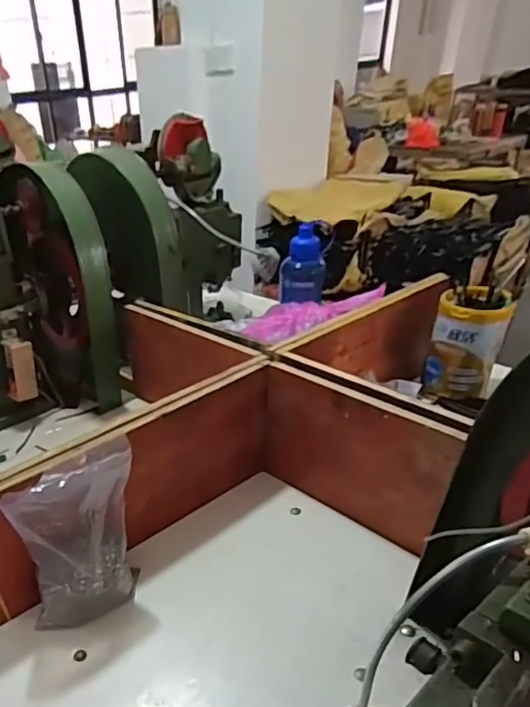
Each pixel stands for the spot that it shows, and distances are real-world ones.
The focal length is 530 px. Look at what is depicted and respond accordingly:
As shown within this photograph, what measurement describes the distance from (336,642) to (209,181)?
1.103 metres

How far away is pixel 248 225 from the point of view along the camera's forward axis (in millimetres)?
2921

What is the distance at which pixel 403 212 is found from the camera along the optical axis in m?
2.859

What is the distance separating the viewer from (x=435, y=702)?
0.265 metres

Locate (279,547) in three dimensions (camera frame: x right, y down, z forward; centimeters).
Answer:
(2.2, 27.2, 71.9)

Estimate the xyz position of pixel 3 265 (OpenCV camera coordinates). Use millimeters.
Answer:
(-481, -153, 996)

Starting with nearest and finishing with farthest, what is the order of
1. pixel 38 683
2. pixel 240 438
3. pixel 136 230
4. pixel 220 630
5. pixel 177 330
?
1. pixel 38 683
2. pixel 220 630
3. pixel 240 438
4. pixel 177 330
5. pixel 136 230

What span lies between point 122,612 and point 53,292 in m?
0.744

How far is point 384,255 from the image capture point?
2.706m

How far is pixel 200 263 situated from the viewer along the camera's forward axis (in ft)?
4.477

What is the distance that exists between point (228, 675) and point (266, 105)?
2652 mm

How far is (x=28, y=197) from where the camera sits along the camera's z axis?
101.5 cm

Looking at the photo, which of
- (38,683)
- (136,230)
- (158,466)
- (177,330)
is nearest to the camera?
(38,683)

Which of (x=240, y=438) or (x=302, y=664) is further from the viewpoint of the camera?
(x=240, y=438)

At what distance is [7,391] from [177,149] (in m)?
0.667

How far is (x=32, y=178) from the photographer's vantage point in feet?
3.288

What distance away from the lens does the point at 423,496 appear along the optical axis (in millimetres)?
707

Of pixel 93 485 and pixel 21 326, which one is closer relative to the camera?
pixel 93 485

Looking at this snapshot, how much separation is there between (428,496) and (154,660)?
1.330 ft

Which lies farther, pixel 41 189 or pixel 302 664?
pixel 41 189

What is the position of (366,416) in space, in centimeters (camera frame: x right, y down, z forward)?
(12.9, 9.2, 73.8)

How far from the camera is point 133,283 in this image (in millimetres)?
1209

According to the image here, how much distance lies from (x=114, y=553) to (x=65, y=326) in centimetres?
68.1
